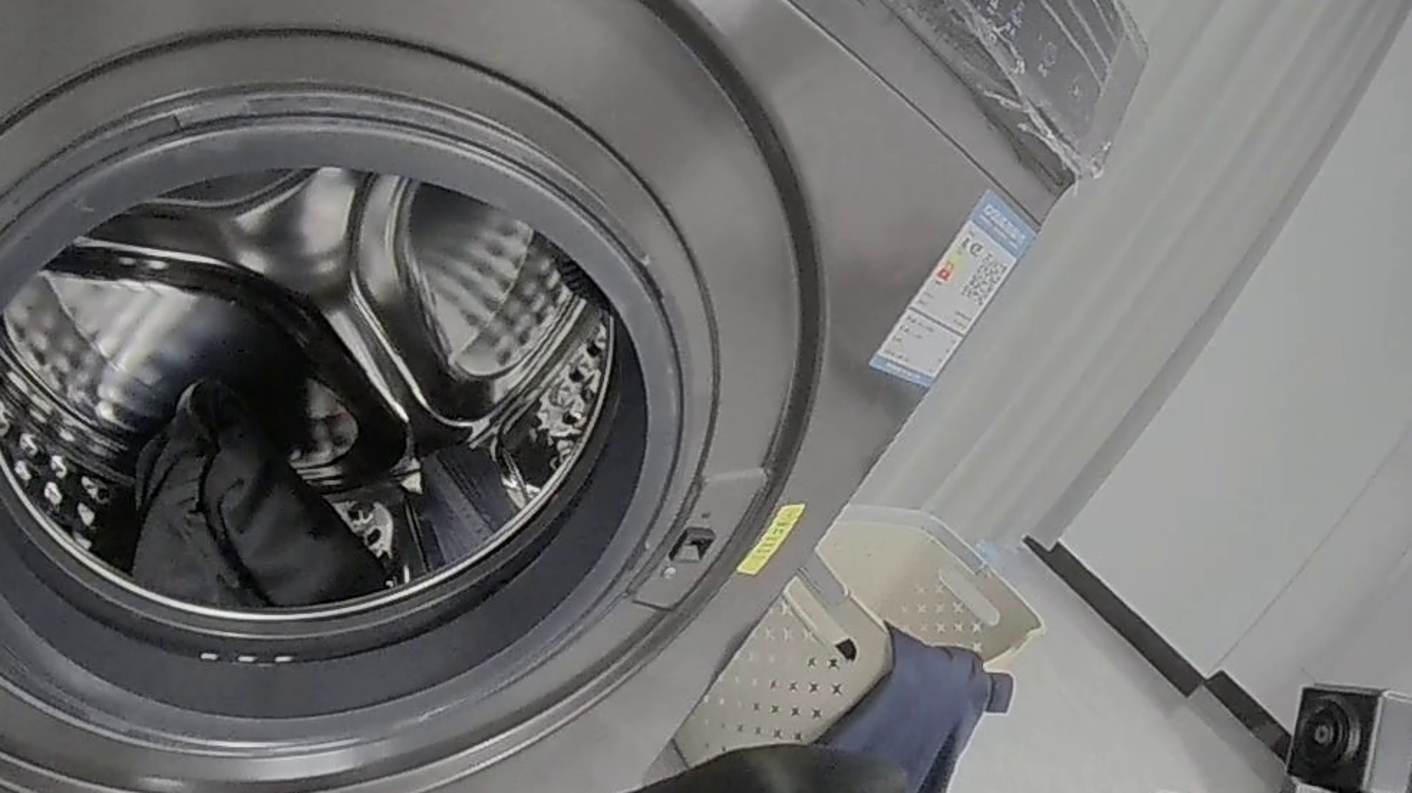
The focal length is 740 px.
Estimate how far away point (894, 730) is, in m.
0.67
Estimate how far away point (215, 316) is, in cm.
44.2
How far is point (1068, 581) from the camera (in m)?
2.48
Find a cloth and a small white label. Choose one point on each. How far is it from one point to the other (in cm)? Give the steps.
Cloth: pixel (240, 534), depth ≈ 40.6 cm
Small white label: pixel (986, 250), depth ≈ 38.9 cm
Difference across the image ≈ 48.6 cm
Depth difference = 40.6 - 38.9 = 1.7 cm
Distance = √(difference across the image² + depth difference²) = √(48.6² + 1.7²) = 48.6 cm
